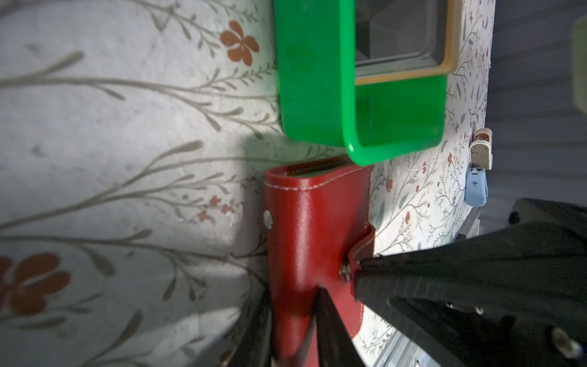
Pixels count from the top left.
Input: Say the depth of the point at (474, 129). Reply in plain English.
Output: About 36.7 centimeters from the camera.
Input: I wonder if the point at (266, 61) is further away from the camera than the point at (388, 187).
Output: No
Input: By how much does the camera's distance to the point at (424, 113) exceed its distance to the point at (159, 153)? Reply in plain English.
Output: By about 5.3 centimeters.
Input: How far does the camera sit from the point at (187, 30)? Reply in plain English.
Output: I'd estimate 6.5 centimeters.
Input: Give the depth of the point at (418, 34) relative to the camera. Reply in plain English.
Output: Depth: 7.3 centimeters.
